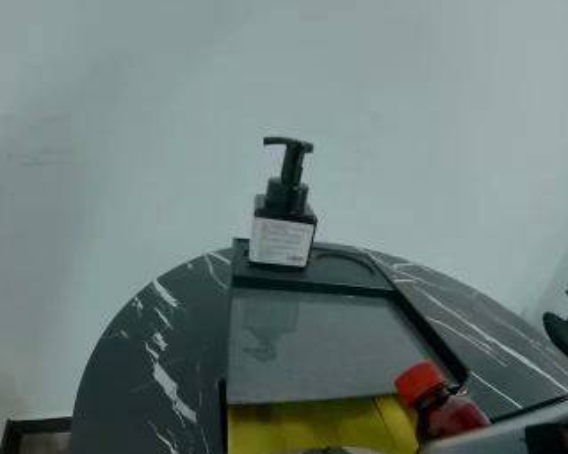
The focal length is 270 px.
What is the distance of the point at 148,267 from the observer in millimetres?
636

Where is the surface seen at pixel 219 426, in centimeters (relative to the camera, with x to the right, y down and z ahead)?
(-5.9, 15.8, 17.9)

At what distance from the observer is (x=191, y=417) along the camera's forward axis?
0.184m

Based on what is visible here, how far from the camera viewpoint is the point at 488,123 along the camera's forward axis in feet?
2.656

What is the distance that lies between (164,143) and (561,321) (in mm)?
2229

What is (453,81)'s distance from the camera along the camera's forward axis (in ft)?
2.362

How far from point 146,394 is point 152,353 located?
5.4 cm

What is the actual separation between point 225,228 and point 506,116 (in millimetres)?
1054

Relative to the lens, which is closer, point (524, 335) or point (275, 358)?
point (275, 358)

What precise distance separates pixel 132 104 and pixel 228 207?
30.2 centimetres

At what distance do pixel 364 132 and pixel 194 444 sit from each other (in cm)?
73.1

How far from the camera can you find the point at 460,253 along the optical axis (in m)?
0.966

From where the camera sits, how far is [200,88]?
0.568m

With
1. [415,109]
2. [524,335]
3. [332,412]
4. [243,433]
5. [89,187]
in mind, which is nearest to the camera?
[243,433]

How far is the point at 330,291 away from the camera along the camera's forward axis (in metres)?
0.296

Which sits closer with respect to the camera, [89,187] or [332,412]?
[332,412]

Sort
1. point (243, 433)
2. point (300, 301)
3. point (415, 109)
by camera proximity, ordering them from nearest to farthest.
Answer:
point (243, 433) → point (300, 301) → point (415, 109)

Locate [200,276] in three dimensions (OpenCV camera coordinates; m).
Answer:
(-0.135, 0.075, 0.424)

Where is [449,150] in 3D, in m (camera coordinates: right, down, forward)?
(0.515, -0.275, 0.795)

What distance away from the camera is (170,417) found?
0.181 m

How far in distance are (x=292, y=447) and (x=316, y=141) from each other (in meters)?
0.639

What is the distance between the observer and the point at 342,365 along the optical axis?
0.623ft

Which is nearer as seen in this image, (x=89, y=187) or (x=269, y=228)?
(x=269, y=228)
